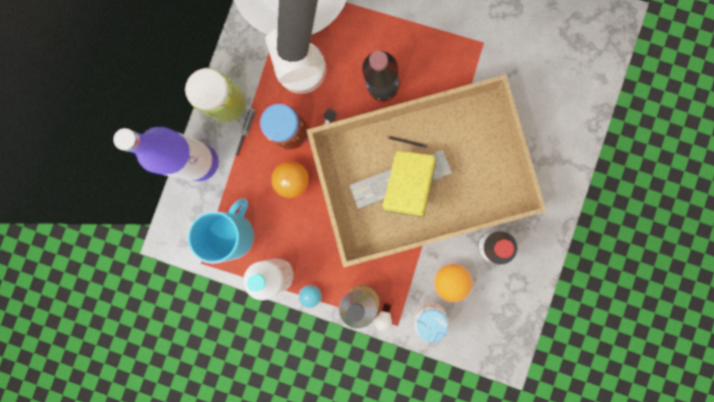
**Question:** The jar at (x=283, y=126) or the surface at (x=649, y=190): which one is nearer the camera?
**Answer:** jar at (x=283, y=126)

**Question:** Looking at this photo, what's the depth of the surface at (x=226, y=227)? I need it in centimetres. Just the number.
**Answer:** 113.7

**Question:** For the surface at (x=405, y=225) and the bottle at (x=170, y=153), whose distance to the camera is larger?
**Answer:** surface at (x=405, y=225)

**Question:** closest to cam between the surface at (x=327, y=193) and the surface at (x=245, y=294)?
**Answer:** surface at (x=327, y=193)

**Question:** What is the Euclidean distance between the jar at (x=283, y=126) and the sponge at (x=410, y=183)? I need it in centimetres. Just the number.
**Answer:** 24.9

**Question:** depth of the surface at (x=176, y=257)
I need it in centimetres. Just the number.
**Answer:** 114.8

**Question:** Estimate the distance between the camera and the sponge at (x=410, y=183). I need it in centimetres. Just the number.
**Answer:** 103.9

